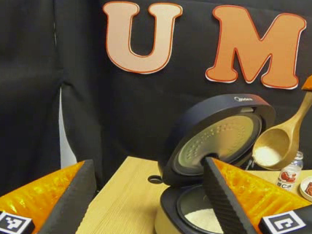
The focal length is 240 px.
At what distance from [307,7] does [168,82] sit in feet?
2.13

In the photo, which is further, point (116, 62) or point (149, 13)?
point (116, 62)

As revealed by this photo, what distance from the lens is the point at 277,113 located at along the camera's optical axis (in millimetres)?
825

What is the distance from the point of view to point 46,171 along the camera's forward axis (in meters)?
0.97

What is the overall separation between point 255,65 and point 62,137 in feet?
3.01

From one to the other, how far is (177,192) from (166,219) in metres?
0.08

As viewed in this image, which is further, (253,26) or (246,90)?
(246,90)

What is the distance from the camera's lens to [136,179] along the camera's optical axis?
0.80 meters

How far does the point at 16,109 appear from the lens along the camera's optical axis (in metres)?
0.73

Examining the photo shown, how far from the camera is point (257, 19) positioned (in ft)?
2.33

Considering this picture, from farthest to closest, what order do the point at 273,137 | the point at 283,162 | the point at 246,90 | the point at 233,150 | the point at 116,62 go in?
the point at 116,62
the point at 246,90
the point at 233,150
the point at 273,137
the point at 283,162

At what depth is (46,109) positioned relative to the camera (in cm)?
90.8

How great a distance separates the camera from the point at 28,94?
0.78 m

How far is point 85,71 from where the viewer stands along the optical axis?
95.4 cm

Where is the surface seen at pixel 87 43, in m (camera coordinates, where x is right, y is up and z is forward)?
(-0.293, 0.341, 0.907)

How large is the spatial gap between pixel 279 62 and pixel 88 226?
85.0cm

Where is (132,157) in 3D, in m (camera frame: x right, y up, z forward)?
(-0.092, -0.197, 0.961)

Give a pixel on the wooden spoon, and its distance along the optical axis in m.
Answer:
(279, 143), 0.381 m
